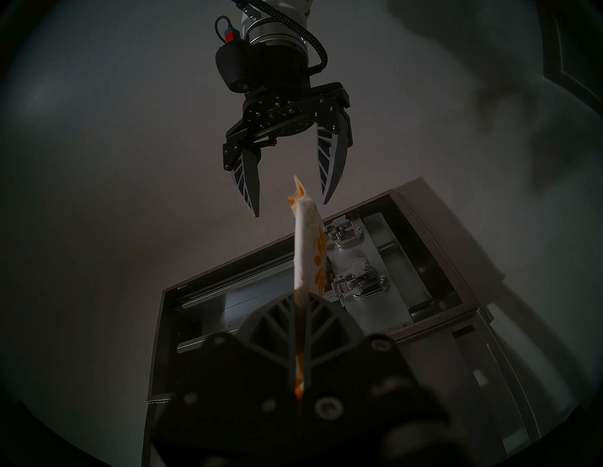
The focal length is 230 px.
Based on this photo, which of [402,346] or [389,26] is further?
[389,26]

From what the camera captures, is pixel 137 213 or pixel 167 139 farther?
pixel 137 213

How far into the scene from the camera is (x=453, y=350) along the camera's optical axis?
0.30m

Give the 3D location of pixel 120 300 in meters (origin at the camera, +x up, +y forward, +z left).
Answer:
(-0.254, 0.786, 0.693)

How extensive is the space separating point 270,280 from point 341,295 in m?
0.22

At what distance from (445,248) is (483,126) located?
1.430 ft

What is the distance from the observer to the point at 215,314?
62.8cm

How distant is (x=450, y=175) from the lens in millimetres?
524

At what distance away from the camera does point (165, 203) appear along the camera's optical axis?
0.73 meters

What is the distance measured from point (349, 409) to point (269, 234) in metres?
0.61

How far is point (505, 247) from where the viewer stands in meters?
0.38

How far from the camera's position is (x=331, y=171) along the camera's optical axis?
0.635 feet

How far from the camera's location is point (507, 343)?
29.3 centimetres

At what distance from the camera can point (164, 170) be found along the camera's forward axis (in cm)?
65.8

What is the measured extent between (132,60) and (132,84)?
0.06m

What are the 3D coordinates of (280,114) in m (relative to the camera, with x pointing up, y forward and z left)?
(0.119, 0.219, 0.020)

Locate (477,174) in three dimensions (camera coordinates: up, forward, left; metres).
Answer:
(0.142, 0.493, -0.419)

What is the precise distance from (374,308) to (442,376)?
5.62 inches

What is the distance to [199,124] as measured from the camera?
0.59 meters

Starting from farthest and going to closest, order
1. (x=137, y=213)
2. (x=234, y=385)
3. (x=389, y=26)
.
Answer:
(x=137, y=213), (x=389, y=26), (x=234, y=385)

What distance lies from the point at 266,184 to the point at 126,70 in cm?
51.4

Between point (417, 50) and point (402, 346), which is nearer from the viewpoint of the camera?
point (402, 346)

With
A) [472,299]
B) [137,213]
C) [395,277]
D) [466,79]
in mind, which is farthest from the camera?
[137,213]
